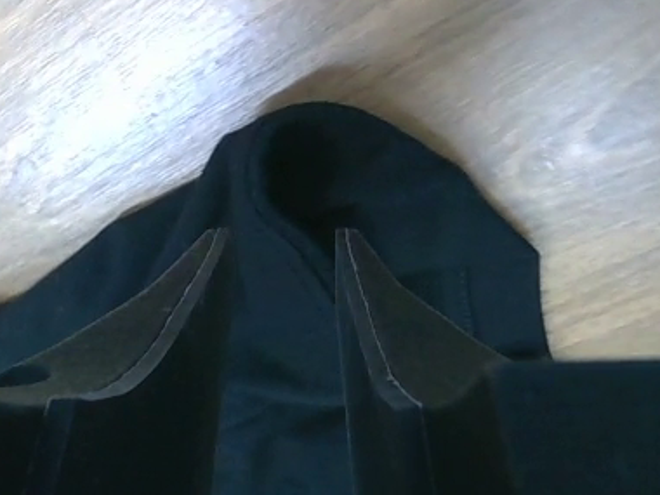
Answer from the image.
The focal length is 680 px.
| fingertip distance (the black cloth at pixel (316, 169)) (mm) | 46 |
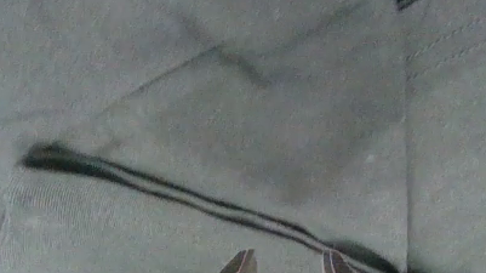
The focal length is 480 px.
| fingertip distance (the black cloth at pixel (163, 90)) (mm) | 70 |
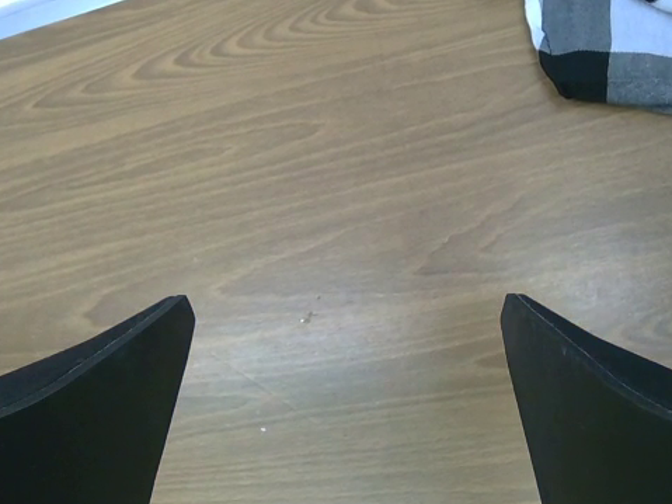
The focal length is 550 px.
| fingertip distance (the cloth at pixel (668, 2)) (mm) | 273 |
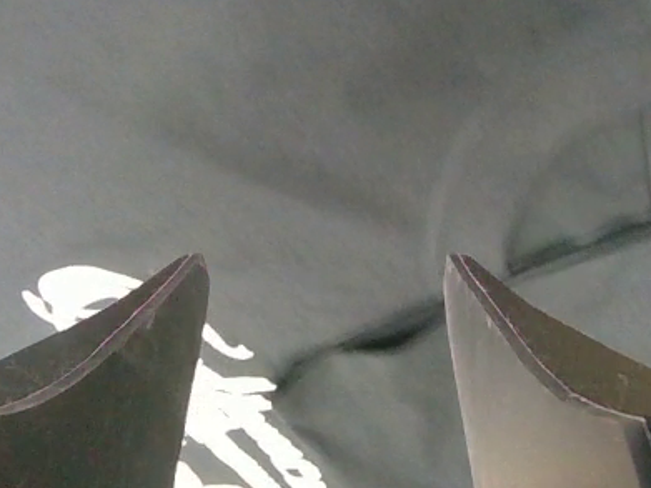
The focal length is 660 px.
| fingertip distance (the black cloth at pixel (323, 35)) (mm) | 85 |
